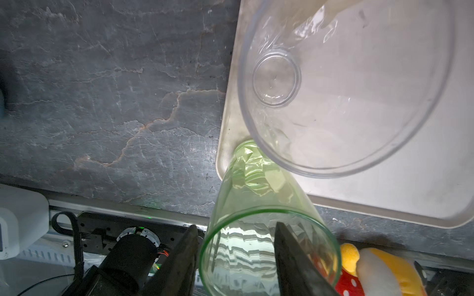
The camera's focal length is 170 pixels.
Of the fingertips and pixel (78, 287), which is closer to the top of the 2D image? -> the fingertips
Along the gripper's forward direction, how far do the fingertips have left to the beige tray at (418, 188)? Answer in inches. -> 4.8 in
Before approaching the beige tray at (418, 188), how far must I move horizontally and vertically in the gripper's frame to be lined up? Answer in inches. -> right by 10.4 in / down by 3.0 in
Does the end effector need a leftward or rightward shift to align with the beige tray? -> right
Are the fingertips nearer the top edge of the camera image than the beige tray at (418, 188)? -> no
